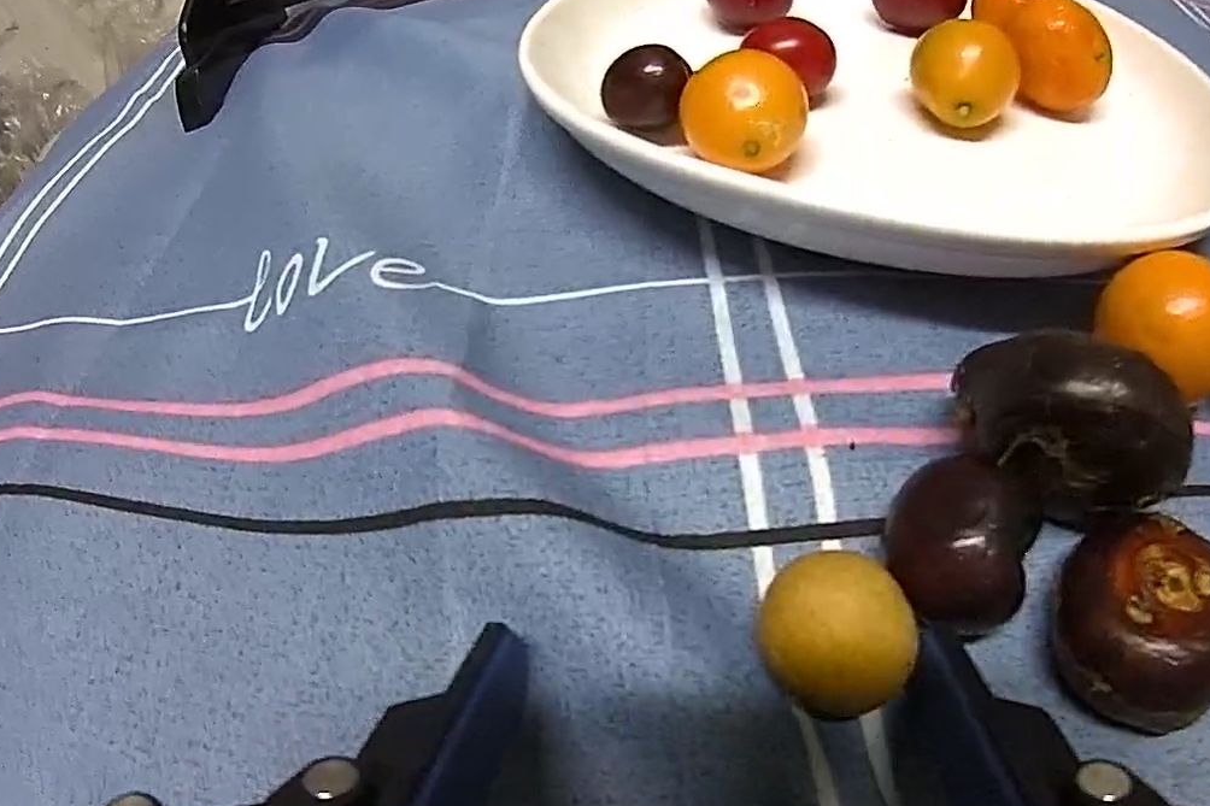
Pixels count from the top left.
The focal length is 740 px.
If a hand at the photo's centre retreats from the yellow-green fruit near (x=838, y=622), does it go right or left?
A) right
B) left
B)
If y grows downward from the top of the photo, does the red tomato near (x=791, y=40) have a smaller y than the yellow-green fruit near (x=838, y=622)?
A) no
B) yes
B)
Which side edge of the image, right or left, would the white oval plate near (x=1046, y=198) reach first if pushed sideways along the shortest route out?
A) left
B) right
B)
